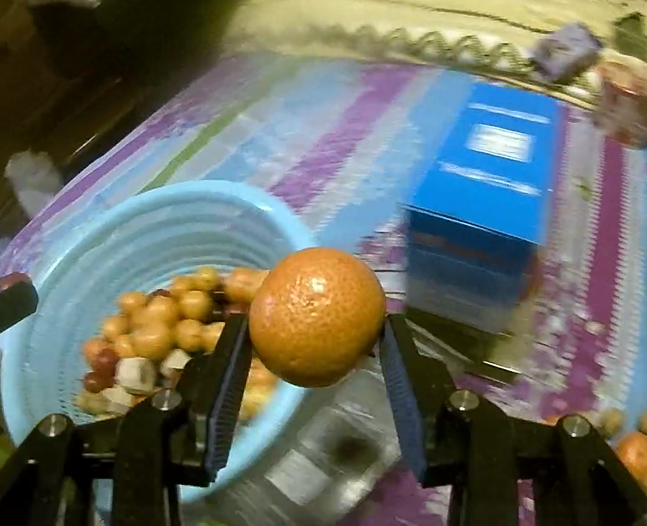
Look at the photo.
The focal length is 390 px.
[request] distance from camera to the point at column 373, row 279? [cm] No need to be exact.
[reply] 12cm
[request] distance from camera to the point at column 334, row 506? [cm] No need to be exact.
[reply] 22cm
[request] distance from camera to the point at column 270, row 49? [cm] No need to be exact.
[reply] 85cm
